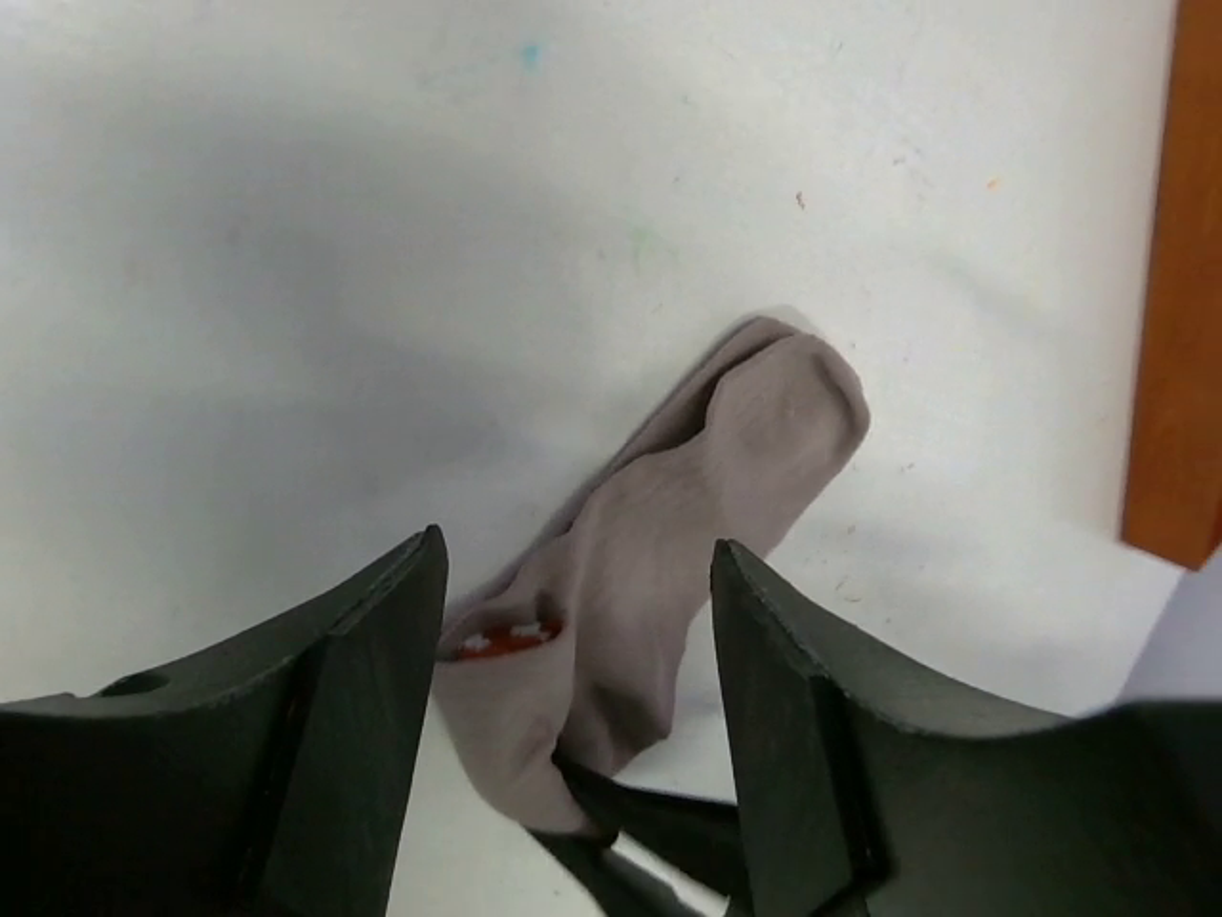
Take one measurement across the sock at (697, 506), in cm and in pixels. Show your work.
Physical size ≈ 18.5 cm
Edge pixels: (473, 782), (828, 347)
Size in the image = √((828 - 473)² + (782 - 347)²) = 561 px
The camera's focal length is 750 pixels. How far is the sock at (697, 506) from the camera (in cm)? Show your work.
Depth = focal length × physical size / size in the image = 750 × 18.5 / 561 = 24.7 cm
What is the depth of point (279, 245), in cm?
16.3
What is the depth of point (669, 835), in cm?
20.5
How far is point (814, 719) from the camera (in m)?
0.075
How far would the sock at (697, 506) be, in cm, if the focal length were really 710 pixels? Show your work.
Depth = focal length × physical size / size in the image = 710 × 18.5 / 561 = 23.4 cm
